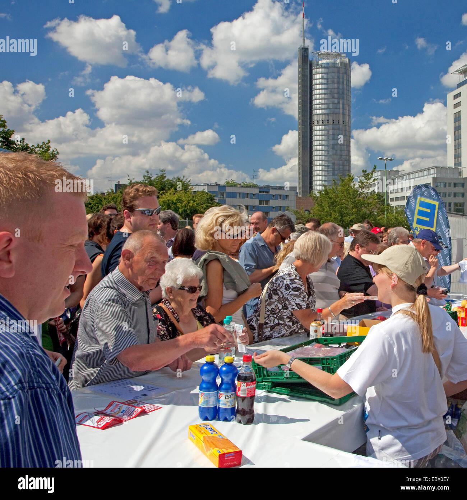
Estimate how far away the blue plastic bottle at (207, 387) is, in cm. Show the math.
Endpoints: (210, 355), (208, 420)
Physical span: about 34.0 cm
Span in the image = sqrt((210 - 208)^2 + (420 - 355)^2) = 65 px
Focal length: about 390 px
Distance = focal length * physical span / span in the image = 390 * 34.0 / 65 = 204.0 cm
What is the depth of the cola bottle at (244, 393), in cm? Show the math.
Endpoints: (247, 354), (244, 424)
Physical span: about 36.2 cm
Span in the image = sqrt((247 - 244)^2 + (424 - 354)^2) = 70 px
Distance = focal length * physical span / span in the image = 390 * 36.2 / 70 = 201.7 cm
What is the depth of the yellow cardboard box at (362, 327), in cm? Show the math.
Endpoints: (347, 324), (380, 322)
Physical span: about 30.7 cm
Span in the image = sqrt((380 - 347)^2 + (324 - 322)^2) = 33 px
Distance = focal length * physical span / span in the image = 390 * 30.7 / 33 = 362.8 cm
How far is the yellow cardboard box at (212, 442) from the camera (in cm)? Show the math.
Endpoints: (190, 425), (237, 466)
Physical span: about 26.4 cm
Span in the image = sqrt((237 - 190)^2 + (466 - 425)^2) = 62 px
Distance = focal length * physical span / span in the image = 390 * 26.4 / 62 = 166.1 cm
